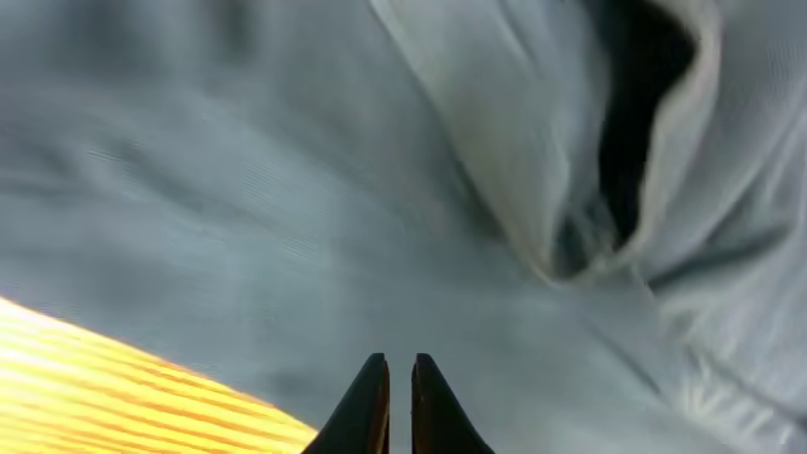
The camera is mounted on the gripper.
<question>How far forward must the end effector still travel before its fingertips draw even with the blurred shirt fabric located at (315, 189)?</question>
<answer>approximately 64 millimetres</answer>
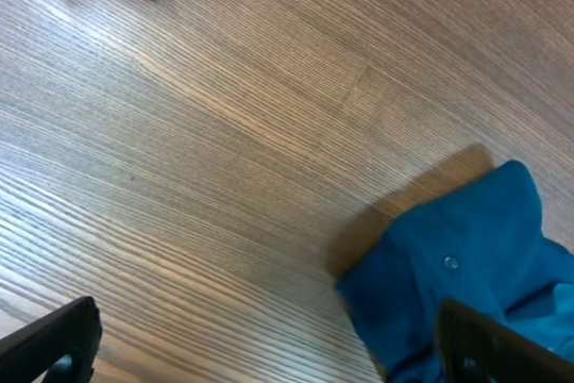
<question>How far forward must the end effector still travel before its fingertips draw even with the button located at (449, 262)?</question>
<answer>approximately 172 millimetres</answer>
